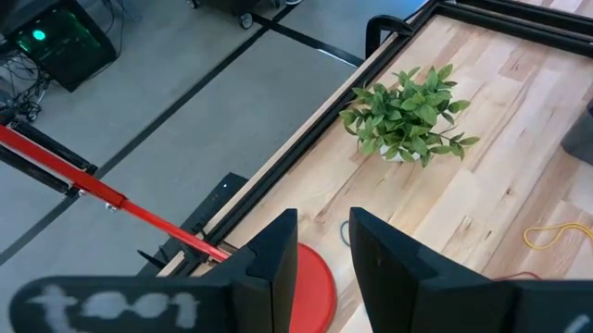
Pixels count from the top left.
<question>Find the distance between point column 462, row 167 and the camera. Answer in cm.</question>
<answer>47.9</answer>
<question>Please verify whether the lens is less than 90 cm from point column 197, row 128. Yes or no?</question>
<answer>No</answer>
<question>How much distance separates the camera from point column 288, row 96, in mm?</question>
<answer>1805</answer>
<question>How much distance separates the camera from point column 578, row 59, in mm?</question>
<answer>537</answer>
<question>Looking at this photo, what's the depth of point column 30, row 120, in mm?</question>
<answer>2178</answer>
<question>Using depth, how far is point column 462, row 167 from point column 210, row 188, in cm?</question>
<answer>133.4</answer>
